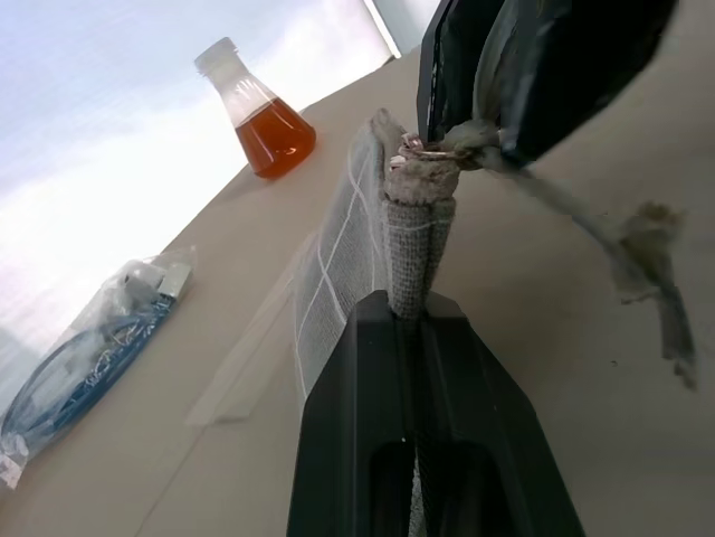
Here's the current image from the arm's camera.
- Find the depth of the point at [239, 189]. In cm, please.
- About 65.5 centimetres.
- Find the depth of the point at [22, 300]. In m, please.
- About 0.619 metres.
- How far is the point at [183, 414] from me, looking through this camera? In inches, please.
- About 10.7 inches.
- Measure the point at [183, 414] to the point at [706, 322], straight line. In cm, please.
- About 26.4 centimetres.
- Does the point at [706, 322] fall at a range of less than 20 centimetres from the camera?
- Yes.
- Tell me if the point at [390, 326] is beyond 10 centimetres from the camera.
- No.
